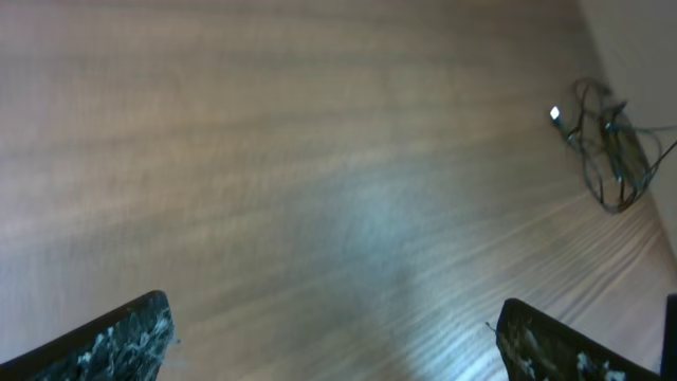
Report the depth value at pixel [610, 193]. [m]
0.58
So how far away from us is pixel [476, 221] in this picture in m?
0.39
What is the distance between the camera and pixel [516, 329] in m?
0.09
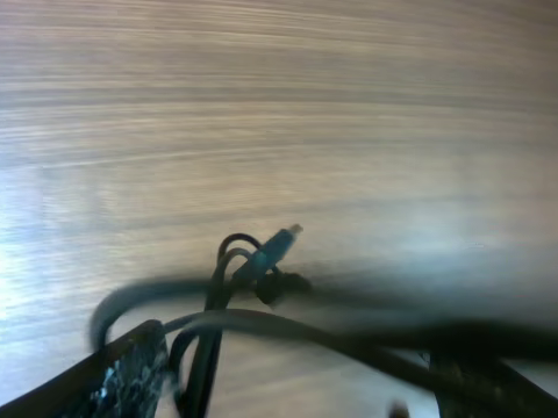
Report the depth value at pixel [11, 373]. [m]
0.26
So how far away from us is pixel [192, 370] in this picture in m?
0.28
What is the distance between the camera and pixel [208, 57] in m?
0.33
